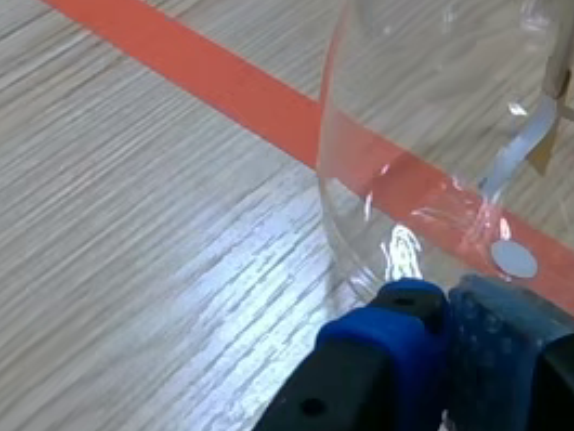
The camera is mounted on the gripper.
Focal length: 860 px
Prompt: Give me the depth of the spot at [189, 373]. Use a full sentence.
Response: The distance from the camera to the spot at [189, 373] is 0.185 m.

Prompt: What's the depth to the spot at [55, 167]? Use a full sentence.
Response: From where the picture was taken, the spot at [55, 167] is about 0.228 m away.

Prompt: Which object has the greater depth, the spot at [432, 89] or the spot at [252, 421]? Use a full sentence.
Response: Given the spot at [432, 89] and the spot at [252, 421], the farther one from the lens is the spot at [432, 89].

